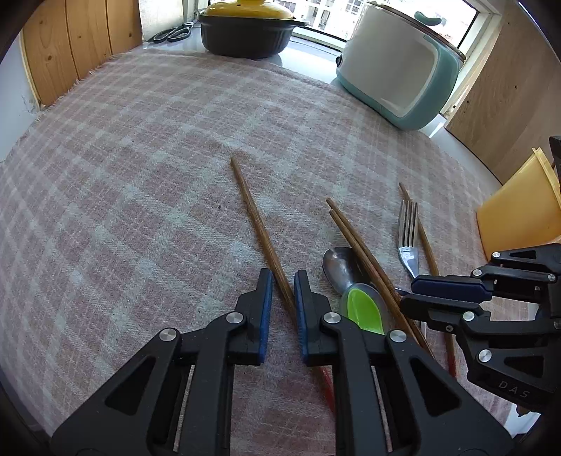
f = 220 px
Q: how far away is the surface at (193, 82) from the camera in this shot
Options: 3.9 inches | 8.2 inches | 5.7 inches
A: 8.2 inches
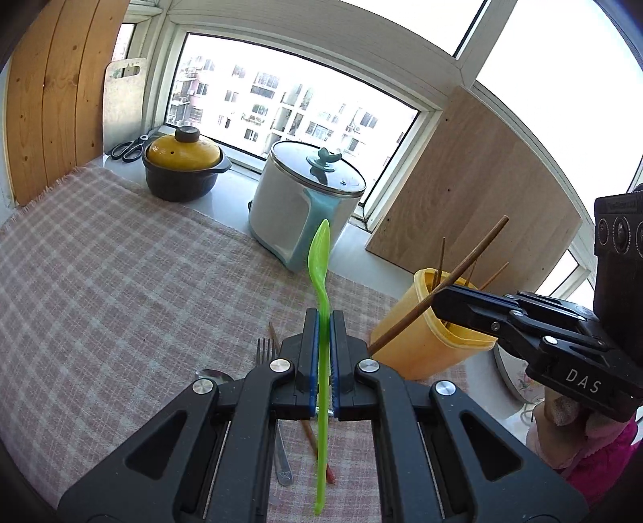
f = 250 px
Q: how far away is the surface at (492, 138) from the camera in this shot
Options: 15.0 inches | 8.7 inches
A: 15.0 inches
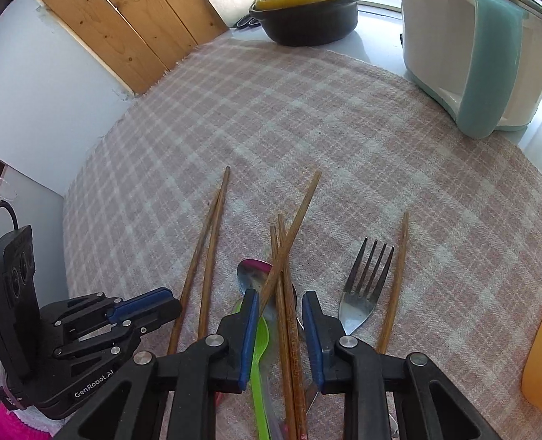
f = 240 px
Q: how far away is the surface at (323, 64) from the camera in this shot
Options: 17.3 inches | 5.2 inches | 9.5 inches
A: 9.5 inches
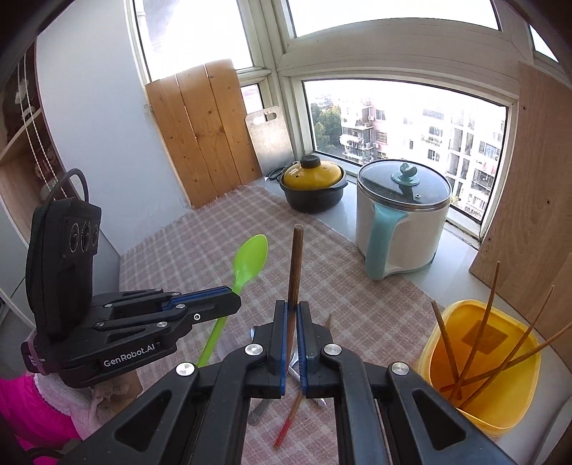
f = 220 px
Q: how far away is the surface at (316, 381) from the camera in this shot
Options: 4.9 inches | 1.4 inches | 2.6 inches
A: 2.6 inches
